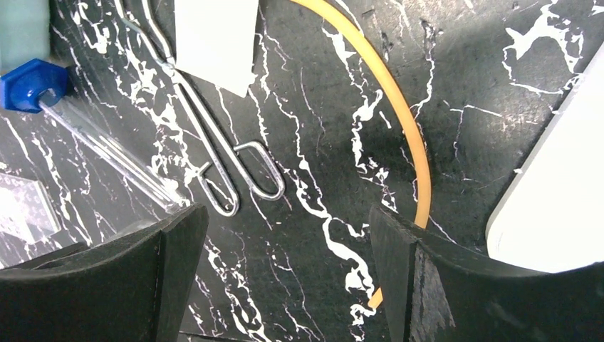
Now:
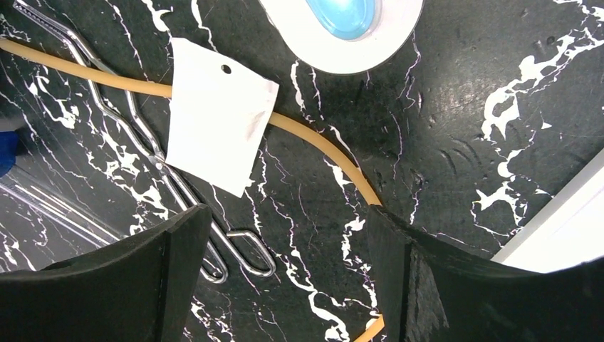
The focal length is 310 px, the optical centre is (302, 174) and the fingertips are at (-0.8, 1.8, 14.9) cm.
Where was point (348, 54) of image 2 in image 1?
out of view
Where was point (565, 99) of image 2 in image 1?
out of view
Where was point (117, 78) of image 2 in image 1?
out of view
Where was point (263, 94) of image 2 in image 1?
out of view
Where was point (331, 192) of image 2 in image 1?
[334, 71]
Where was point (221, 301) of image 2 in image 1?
[235, 244]
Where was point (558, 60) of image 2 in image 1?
out of view
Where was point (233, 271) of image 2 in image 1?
[244, 201]
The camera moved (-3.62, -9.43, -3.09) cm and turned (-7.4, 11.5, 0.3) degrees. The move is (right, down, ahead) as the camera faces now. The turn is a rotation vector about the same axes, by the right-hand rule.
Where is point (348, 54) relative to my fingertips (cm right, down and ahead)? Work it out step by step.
In image 1: out of view, so can't triangulate
Depth ≈ 15.5 cm
Right of the camera = (x - centre x) * depth / focal length = (348 - 302) * 15.5 / 310 = 2.3 cm
Down from the camera = (y - centre y) * depth / focal length = (54 - 174) * 15.5 / 310 = -6.0 cm
From the fingertips = (right, down, depth) - fingertips = (2.3, -6.0, 15.5) - (-0.8, 1.8, 14.9) = (3.1, -7.8, 0.6) cm
Is that point where the fingertips would close? no
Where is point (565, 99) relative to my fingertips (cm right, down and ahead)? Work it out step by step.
In image 1: out of view, so can't triangulate
Depth ≈ 14.4 cm
Right of the camera ≈ 12.4 cm
Down from the camera ≈ -3.5 cm
From the fingertips = (right, down, depth) - fingertips = (12.4, -3.5, 14.4) - (-0.8, 1.8, 14.9) = (13.2, -5.3, -0.5) cm
Is that point where the fingertips would close? no
